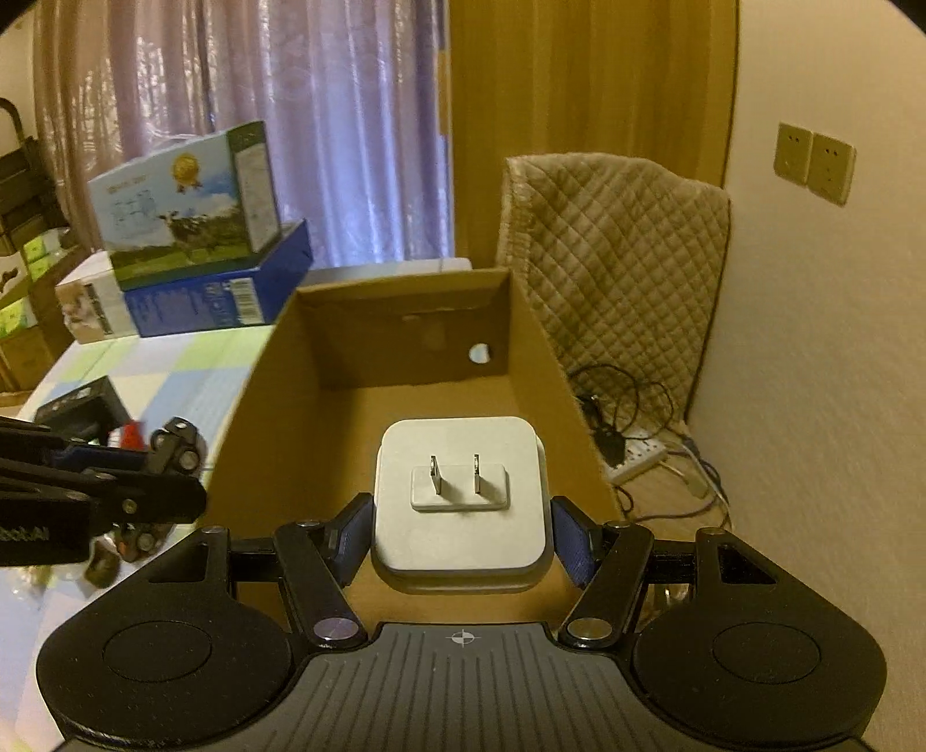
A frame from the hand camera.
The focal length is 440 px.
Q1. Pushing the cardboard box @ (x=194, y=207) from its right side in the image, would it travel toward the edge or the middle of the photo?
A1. the edge

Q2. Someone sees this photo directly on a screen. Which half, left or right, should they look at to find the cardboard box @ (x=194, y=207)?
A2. left

